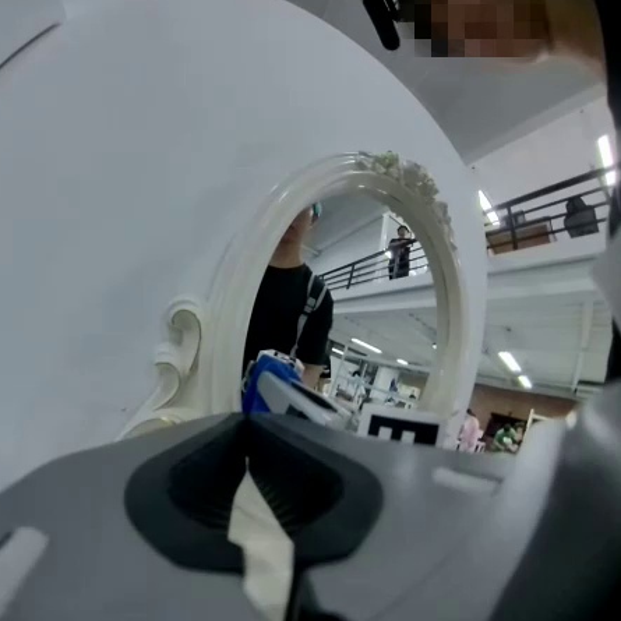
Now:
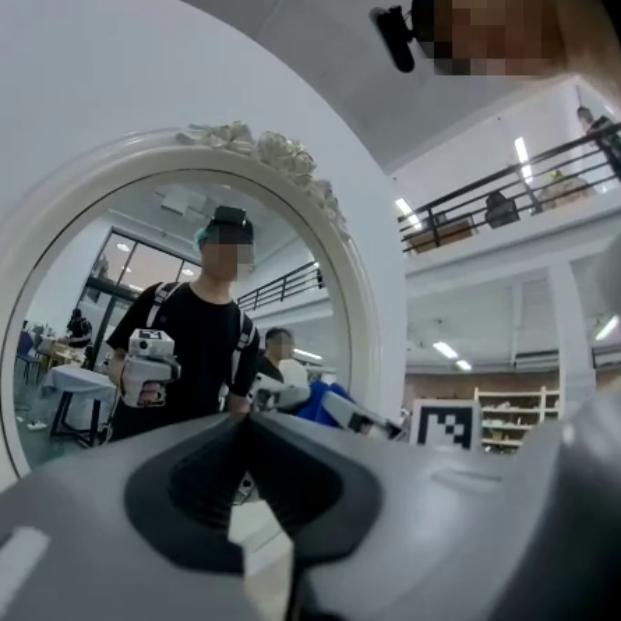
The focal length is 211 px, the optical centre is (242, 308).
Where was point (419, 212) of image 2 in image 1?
[498, 210]
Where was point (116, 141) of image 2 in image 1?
[319, 162]
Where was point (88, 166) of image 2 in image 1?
[310, 181]
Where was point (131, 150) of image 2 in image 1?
[333, 171]
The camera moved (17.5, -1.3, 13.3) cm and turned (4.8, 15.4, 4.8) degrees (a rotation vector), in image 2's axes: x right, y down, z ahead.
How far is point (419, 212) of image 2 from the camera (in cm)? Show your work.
Match in image 1: (498, 210)
Lens distortion: too large to triangulate
Depth ≈ 243.0 cm
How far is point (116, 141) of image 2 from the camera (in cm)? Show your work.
Match in image 1: (319, 162)
Lens distortion: too large to triangulate
Depth ≈ 19.5 cm
